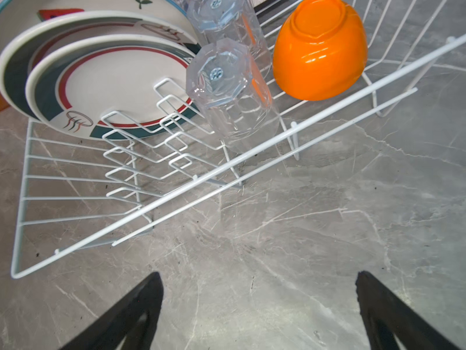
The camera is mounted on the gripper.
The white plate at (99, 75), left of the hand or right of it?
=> left
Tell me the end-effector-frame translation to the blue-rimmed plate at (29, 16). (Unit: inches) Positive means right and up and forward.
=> (-7.7, 4.8, 5.8)
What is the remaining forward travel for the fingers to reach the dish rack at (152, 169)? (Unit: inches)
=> 8.8
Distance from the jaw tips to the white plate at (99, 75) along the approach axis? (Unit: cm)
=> 15.8
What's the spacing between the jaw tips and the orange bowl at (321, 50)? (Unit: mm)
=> 212
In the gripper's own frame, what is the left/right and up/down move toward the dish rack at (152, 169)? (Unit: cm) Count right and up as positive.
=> (-16.9, -5.6)
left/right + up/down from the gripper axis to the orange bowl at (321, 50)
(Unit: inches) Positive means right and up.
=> (2.7, 3.9)
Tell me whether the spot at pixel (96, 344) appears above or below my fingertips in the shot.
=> below
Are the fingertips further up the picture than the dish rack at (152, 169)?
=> no
